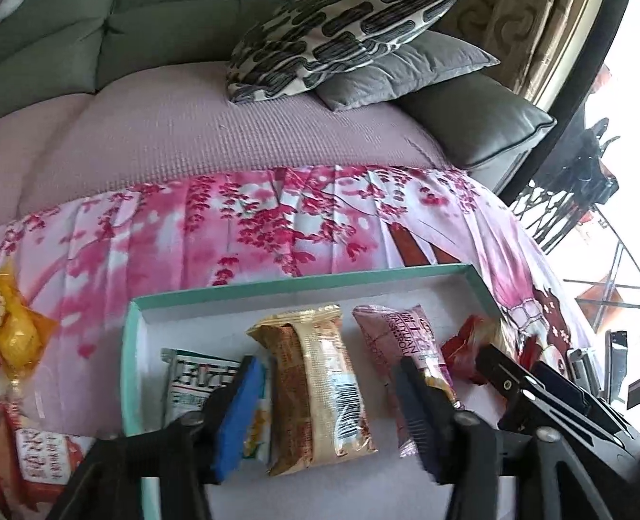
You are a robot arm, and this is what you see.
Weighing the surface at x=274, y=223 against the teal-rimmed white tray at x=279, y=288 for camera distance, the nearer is the teal-rimmed white tray at x=279, y=288.
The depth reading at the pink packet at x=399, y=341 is 176mm.
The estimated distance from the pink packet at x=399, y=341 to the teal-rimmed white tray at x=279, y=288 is 89mm.
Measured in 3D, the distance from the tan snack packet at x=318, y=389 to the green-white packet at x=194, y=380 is 70mm.
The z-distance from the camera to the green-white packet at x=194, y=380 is 143mm.
